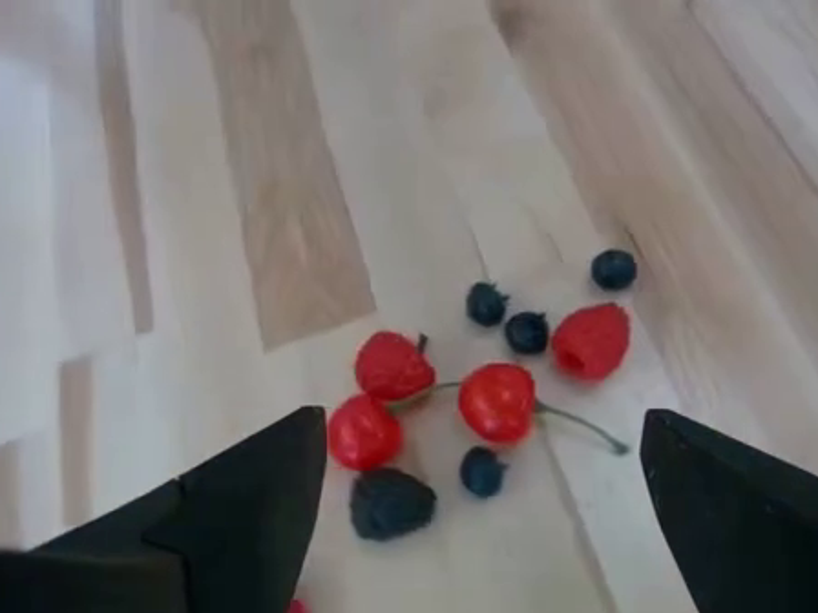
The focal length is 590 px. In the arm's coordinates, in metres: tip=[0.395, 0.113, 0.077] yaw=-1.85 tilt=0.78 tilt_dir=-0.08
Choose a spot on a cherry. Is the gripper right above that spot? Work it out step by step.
Cherry: pixel (495, 396)
Spot straight below the gripper: (519, 494)
Gap right in the picture ~ -0.005 m
Gap up in the picture ~ 0.027 m
Picture right, in the arm's axes = (cos(yaw), sin(yaw)) = (cos(-1.85), sin(-1.85)) = (-0.276, -0.961)
Picture up, in the arm's axes = (-sin(yaw), cos(yaw)) = (0.961, -0.276)
Move = gap right * picture right + gap up * picture up = -0.005 * (-0.276, -0.961) + 0.027 * (0.961, -0.276) = (0.027, -0.003) m
Target = tip + move = (0.395, 0.113) + (0.027, -0.003) = (0.422, 0.110) m
Length of the move = sqrt(0.027**2 + (-0.003)**2) = 0.027 m
Lined up (within 0.02 m)? 0.027 >= 0.02, so no
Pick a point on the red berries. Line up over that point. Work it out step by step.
Red berries: pixel (393, 365)
Spot straight below the gripper: (519, 494)
Gap right in the picture ~ -0.038 m
Gap up in the picture ~ 0.040 m
Picture right, in the arm's axes = (cos(yaw), sin(yaw)) = (cos(-1.85), sin(-1.85)) = (-0.276, -0.961)
Picture up, in the arm's axes = (-sin(yaw), cos(yaw)) = (0.961, -0.276)
Move = gap right * picture right + gap up * picture up = -0.038 * (-0.276, -0.961) + 0.040 * (0.961, -0.276) = (0.049, 0.025) m
Target = tip + move = (0.395, 0.113) + (0.049, 0.025) = (0.444, 0.138) m
Length of the move = sqrt(0.049**2 + 0.025**2) = 0.055 m
Lined up already (within 0.02 m)? 0.055 >= 0.02, so no
